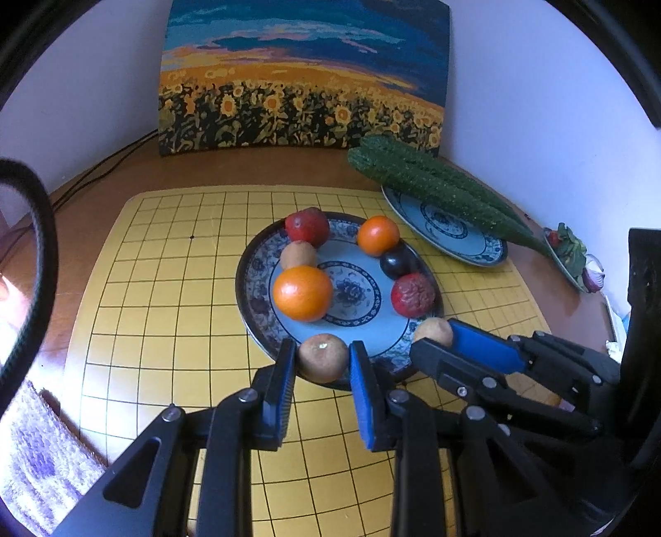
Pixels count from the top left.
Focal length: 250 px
Kindly provide the distance between point (361, 315) and point (404, 448). [centimeters] Around 11.6 cm, point to point.
For this image, determine the depth of point (410, 146). [centimeters] Roughly 26.9 cm from the viewpoint.
Depth reading at point (361, 315) (centimeters)? The depth is 17.0 cm.
I need to know: is point (298, 424) nearer the camera than point (504, 331) is? (yes/no) yes
